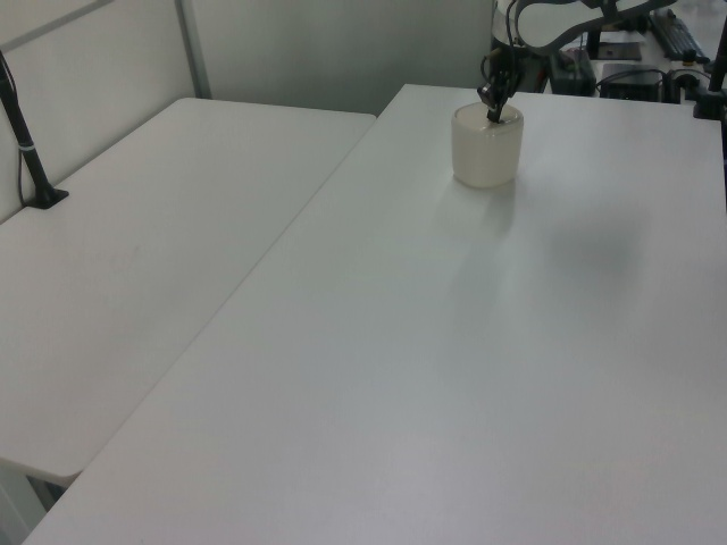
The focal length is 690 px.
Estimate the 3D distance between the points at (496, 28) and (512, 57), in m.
0.058
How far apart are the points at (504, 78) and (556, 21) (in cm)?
25.0
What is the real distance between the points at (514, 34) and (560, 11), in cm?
16.9
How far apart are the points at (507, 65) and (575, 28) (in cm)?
22.0
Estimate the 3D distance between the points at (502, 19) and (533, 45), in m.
0.138
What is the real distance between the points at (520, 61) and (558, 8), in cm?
21.3
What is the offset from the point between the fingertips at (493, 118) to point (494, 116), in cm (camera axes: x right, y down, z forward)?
-0.1, -0.1, -1.7
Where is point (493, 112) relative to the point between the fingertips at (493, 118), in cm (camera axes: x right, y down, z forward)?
-0.5, -0.5, -2.7
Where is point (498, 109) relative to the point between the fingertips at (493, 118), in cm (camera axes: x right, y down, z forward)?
0.3, -1.1, -3.1
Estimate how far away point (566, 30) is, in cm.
103.8
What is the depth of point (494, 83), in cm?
127.5
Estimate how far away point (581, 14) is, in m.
1.013
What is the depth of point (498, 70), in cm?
126.0
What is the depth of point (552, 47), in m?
1.069
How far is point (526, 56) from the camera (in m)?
1.236
